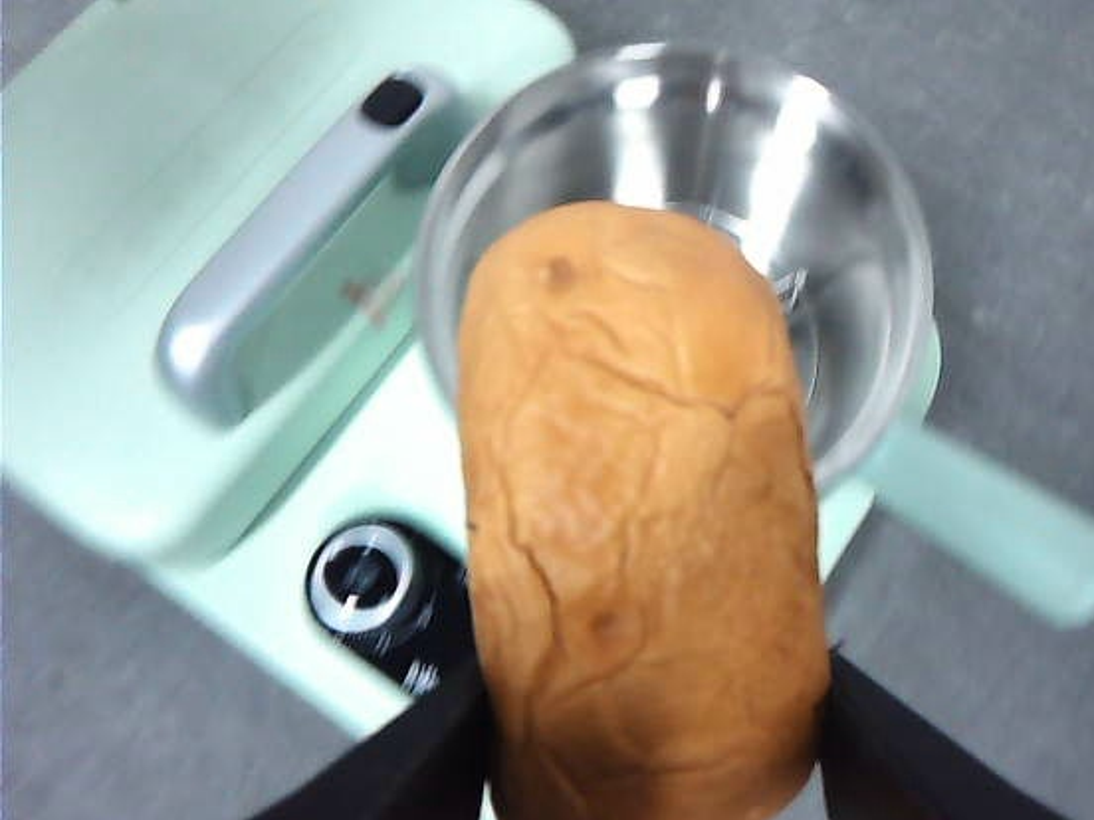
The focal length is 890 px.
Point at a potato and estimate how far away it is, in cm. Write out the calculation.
Position in the image: (645, 535)
Endpoints: (468, 549), (818, 524)
Size in pixels = sqrt((818 - 468)^2 + (549 - 524)^2) = 351 px
Actual size: about 4.3 cm
Distance from the camera = focal length * actual size / size in pixels = 890 * 4.3 / 351 = 10.9 cm
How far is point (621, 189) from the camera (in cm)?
30.8
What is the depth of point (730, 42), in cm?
46.1
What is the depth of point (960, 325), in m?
0.420
